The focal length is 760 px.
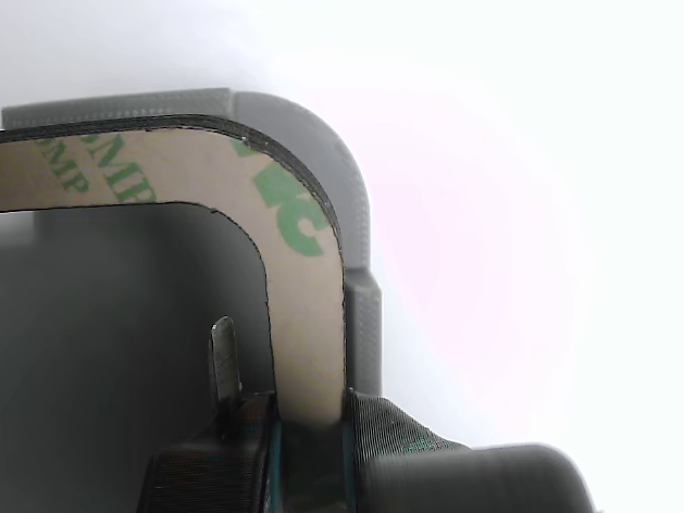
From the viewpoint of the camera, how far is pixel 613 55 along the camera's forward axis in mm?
231

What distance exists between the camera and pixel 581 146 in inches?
9.28

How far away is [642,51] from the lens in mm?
231

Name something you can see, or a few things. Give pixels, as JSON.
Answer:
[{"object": "holder", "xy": [359, 255]}]

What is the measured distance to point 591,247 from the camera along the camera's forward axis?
0.243m

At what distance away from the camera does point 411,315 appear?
0.241 metres

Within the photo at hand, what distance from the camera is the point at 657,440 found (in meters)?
0.261

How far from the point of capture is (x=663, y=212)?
0.797 feet

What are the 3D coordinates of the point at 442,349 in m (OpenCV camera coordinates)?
(0.033, 0.030, 0.244)

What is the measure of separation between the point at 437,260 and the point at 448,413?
0.054m

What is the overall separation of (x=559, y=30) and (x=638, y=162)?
0.053 meters

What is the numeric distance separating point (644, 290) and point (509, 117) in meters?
0.080

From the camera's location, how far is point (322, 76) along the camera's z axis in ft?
0.736

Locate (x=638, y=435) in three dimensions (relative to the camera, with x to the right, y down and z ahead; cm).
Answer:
(11.3, 6.8, 25.9)

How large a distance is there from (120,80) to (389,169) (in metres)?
0.089
